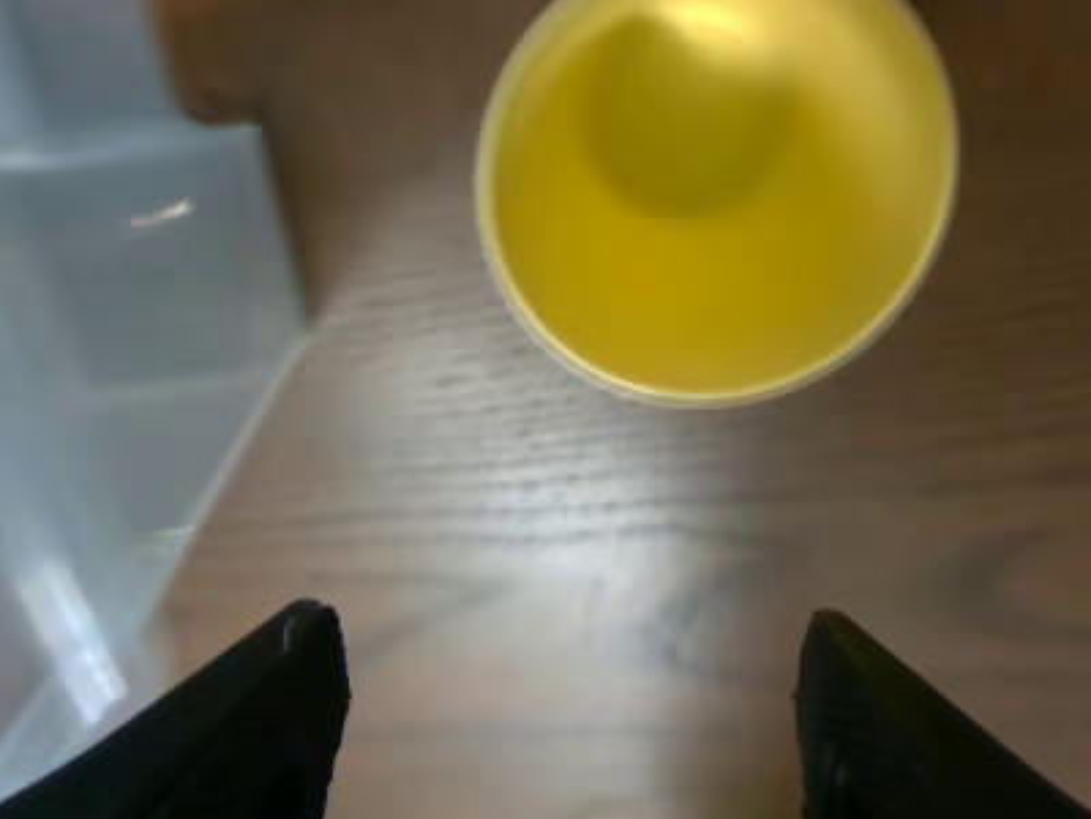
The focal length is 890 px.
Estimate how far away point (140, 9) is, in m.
0.219
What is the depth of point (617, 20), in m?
0.209
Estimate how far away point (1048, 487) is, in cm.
25.1
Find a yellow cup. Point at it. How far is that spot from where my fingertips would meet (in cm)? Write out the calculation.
Where the fingertips would meet: pixel (557, 682), depth ≈ 9.5 cm
Yellow cup: pixel (715, 146), depth ≈ 21.9 cm
Forward = object depth − fingertip depth = 21.9 − 9.5 = 12.4 cm
Right of the fingertips ≈ 3.9 cm
Down from the fingertips ≈ -8.7 cm
Distance = √(forward² + right² + down²) = √(12.4² + 3.9² + (-8.7)²) = 15.6 cm
